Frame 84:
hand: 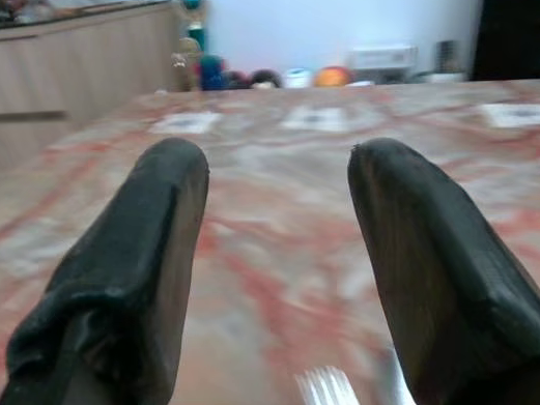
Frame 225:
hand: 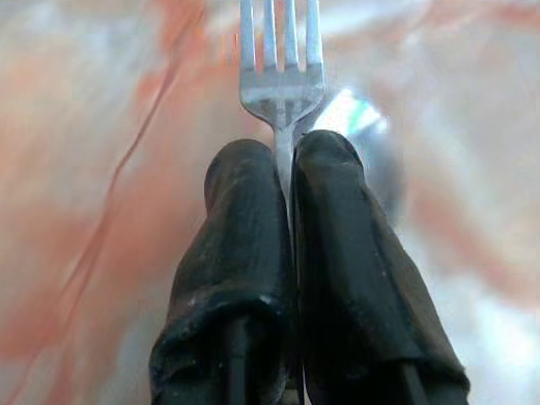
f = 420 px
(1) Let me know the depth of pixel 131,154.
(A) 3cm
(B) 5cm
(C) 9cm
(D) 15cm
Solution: (D) 15cm
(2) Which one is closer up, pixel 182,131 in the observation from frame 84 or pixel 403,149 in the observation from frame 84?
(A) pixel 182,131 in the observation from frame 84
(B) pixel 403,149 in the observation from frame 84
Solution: (B) pixel 403,149 in the observation from frame 84
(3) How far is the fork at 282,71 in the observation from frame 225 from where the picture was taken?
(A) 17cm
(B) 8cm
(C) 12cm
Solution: (C) 12cm
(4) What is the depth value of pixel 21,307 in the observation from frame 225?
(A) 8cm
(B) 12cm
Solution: (B) 12cm
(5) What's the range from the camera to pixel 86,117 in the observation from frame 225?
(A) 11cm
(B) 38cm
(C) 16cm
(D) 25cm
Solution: (C) 16cm
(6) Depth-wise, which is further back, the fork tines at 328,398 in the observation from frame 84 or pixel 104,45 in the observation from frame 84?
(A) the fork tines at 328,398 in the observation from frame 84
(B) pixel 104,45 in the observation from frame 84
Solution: (B) pixel 104,45 in the observation from frame 84
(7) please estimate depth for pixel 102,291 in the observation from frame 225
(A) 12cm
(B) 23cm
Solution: (A) 12cm
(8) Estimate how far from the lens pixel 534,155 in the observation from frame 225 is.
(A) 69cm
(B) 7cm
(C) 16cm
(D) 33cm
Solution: (C) 16cm
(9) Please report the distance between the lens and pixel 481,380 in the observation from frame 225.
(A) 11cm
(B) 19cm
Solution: (A) 11cm
